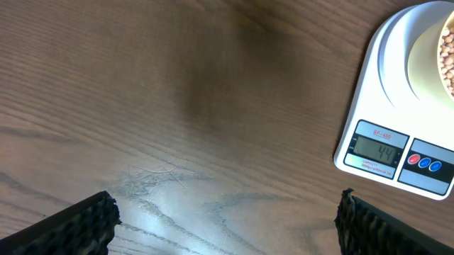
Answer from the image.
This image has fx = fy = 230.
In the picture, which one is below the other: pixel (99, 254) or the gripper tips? pixel (99, 254)
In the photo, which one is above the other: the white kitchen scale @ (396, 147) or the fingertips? the white kitchen scale @ (396, 147)
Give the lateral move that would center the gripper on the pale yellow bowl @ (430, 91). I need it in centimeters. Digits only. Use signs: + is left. -20.4
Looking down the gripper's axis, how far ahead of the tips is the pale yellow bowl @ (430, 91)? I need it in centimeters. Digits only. 15.2
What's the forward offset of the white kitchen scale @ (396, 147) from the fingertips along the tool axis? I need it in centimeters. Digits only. 15.8
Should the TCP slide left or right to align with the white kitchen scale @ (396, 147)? right
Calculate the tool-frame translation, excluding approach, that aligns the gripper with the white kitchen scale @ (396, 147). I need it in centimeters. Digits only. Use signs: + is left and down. (-19.5, 6.6)
